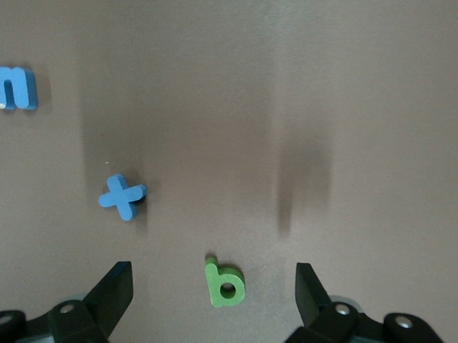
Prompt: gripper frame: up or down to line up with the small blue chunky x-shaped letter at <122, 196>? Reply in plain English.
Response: For pointing at the small blue chunky x-shaped letter at <122, 196>, the required vertical shift in the gripper's own frame is up.

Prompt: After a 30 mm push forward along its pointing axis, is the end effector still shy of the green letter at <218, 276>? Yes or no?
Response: no

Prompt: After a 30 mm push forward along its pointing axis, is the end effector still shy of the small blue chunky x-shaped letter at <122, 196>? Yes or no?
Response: no

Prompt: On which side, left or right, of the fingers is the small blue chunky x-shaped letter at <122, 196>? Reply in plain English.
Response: Relative to the gripper, the small blue chunky x-shaped letter at <122, 196> is on the left.

